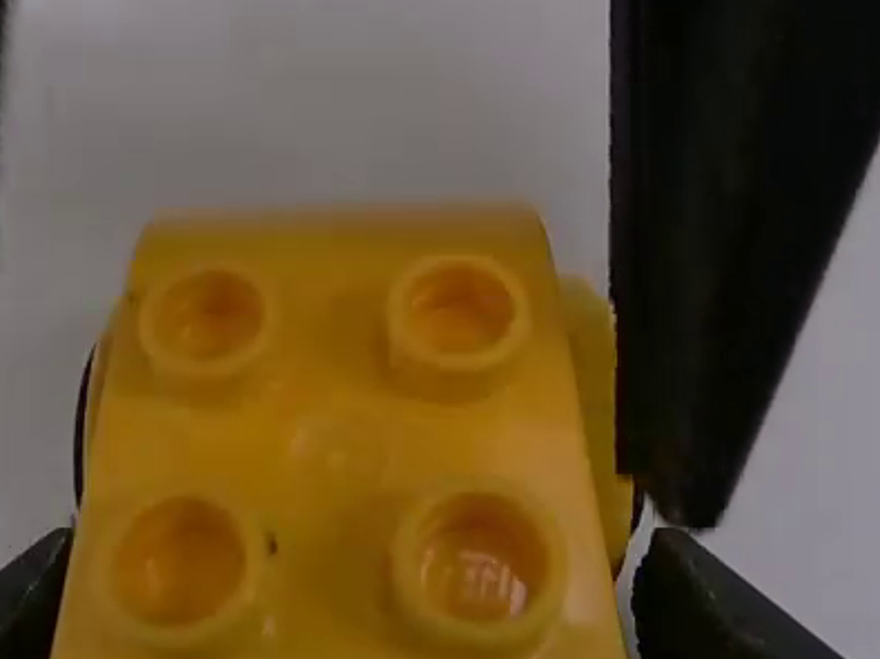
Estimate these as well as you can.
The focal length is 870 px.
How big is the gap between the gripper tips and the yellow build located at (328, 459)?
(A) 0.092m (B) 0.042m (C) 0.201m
(B)

